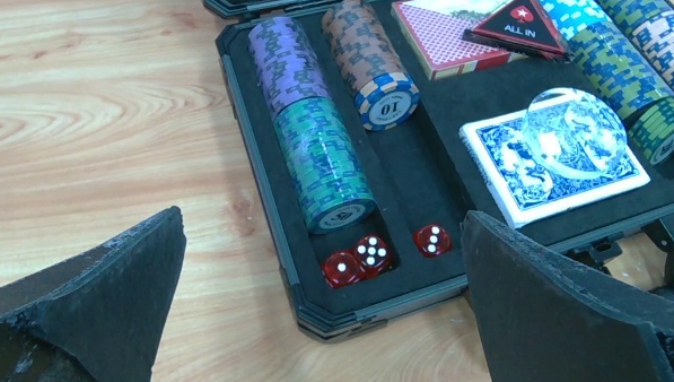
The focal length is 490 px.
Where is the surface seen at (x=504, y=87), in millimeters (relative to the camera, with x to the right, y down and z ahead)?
(106, -66, 308)

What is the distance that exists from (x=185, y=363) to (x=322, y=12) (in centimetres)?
23.6

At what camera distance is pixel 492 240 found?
0.126 meters

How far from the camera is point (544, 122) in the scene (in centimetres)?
28.3

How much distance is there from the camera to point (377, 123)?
30.4 cm

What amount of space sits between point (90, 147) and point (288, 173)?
154 millimetres

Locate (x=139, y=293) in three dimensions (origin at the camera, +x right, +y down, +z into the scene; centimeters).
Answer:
(-4.6, 2.3, 11.3)

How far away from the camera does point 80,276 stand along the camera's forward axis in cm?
9.1

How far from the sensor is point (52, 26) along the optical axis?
1.228 feet

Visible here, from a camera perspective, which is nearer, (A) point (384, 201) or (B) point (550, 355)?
(B) point (550, 355)

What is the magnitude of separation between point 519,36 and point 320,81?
0.133 meters

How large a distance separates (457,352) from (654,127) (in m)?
0.176

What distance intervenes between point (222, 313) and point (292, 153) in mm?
102

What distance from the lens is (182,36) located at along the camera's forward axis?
0.379 meters

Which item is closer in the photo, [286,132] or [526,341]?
[526,341]

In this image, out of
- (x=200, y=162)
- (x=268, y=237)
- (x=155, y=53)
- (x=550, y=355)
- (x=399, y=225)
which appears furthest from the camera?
(x=155, y=53)

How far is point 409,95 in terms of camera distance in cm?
29.4

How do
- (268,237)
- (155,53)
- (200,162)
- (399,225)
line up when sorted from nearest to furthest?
(399,225), (268,237), (200,162), (155,53)

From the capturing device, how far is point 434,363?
0.282 metres

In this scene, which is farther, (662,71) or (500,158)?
(662,71)

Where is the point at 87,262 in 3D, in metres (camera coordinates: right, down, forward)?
(-0.051, 0.015, 0.099)

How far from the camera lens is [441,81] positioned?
1.008 ft

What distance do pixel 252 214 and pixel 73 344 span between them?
232mm
